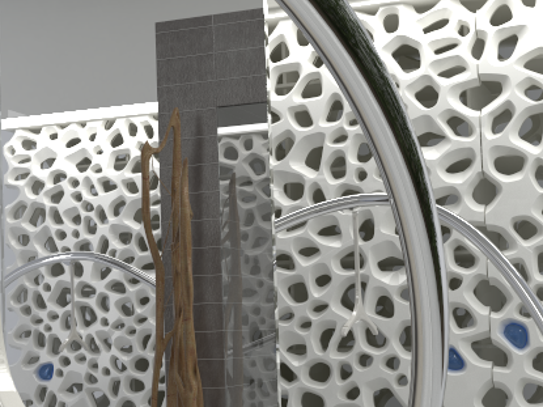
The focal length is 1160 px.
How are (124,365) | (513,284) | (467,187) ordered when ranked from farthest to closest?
1. (467,187)
2. (513,284)
3. (124,365)

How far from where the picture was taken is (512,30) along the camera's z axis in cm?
579

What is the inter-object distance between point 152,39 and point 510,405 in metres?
2.76

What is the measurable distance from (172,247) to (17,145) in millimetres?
699

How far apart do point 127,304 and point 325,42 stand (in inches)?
106

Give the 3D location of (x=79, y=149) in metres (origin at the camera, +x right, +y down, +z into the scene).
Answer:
(-0.66, -0.18, 3.96)

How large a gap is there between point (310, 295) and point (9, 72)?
2399 millimetres

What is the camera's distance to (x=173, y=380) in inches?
148

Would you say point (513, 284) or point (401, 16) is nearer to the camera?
point (513, 284)

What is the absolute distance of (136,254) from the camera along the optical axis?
3855 mm

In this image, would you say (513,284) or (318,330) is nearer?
(513,284)

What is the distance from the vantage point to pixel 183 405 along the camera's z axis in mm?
3748

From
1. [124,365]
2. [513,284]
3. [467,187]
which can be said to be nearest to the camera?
[124,365]

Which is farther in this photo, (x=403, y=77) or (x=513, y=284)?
(x=403, y=77)

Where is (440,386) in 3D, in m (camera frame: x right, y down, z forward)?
(0.28, 0.30, 1.92)

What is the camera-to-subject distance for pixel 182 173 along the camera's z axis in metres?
3.83

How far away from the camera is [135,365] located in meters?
3.82

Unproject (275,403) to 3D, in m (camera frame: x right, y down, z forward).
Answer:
(0.01, 0.63, 3.64)

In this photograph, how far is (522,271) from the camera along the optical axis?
6759mm

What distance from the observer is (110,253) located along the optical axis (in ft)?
12.8

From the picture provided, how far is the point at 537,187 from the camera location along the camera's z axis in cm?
566

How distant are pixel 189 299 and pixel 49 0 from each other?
1168mm

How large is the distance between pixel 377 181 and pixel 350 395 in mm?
1699
